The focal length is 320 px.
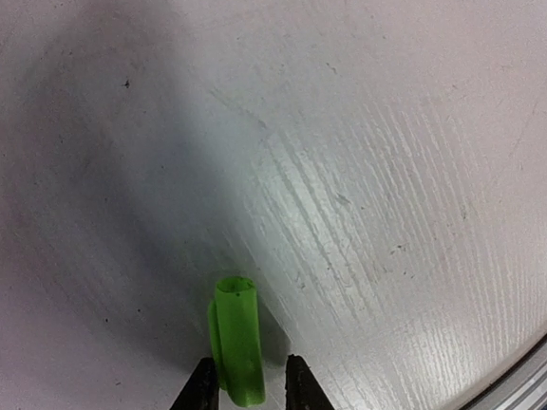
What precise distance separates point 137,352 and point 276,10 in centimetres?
11.0

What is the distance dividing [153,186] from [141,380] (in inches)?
2.65

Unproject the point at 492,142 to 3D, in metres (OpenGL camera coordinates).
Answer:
(0.077, 0.022, -0.095)

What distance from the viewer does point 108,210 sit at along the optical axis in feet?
0.260

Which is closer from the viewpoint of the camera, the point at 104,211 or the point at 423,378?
the point at 104,211

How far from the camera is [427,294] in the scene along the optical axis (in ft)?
0.338

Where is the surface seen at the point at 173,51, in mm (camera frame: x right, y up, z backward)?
(-25, 39, -74)

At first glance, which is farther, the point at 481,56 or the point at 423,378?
the point at 423,378

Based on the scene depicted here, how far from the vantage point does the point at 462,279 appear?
10.5 cm

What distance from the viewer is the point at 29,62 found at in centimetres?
6.6

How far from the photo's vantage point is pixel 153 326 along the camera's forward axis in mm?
89

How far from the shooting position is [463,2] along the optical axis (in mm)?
83

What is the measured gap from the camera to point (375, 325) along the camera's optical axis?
0.102 meters

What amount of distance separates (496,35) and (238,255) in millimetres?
118

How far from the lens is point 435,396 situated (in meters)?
0.119

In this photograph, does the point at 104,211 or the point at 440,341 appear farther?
the point at 440,341

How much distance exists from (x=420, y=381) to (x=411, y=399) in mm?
11
